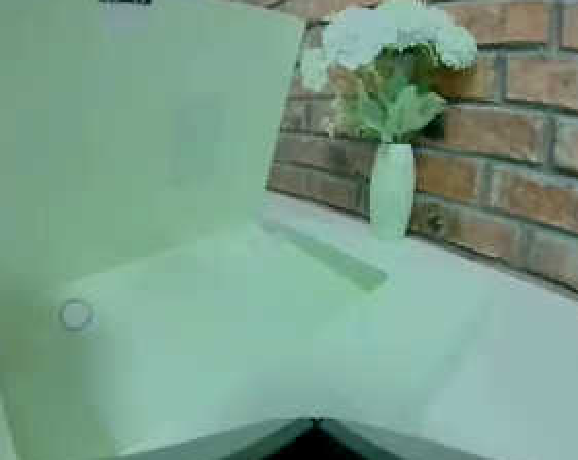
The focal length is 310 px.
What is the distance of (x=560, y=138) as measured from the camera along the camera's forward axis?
9.46 inches

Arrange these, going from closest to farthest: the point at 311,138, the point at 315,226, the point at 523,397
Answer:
1. the point at 523,397
2. the point at 315,226
3. the point at 311,138

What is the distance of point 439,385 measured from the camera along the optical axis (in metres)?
0.18

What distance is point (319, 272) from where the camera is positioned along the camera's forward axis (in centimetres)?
33.1

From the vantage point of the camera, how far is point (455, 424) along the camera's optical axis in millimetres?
150

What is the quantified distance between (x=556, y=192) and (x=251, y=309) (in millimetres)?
328

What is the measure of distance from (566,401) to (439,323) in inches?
4.66

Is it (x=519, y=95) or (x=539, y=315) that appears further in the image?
(x=519, y=95)

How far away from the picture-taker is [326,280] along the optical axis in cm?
31.3

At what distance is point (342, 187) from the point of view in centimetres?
50.7

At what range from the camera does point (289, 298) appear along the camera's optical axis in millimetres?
286

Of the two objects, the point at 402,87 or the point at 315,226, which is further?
the point at 315,226

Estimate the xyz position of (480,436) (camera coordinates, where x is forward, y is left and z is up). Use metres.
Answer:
(0.139, -0.113, -0.121)

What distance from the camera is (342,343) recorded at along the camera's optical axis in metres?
0.23

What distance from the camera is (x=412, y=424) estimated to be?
0.15m

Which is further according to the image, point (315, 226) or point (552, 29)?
point (315, 226)

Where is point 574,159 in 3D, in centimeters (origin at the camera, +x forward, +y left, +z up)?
(23.3, -27.6, 7.9)

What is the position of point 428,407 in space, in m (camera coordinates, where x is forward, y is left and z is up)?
(0.164, -0.088, -0.112)

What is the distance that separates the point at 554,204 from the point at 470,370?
20.7 centimetres

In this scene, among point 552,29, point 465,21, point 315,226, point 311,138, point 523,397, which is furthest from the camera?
point 311,138

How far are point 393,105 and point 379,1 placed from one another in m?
0.18

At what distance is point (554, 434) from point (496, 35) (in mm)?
366

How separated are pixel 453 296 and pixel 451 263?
0.07 m
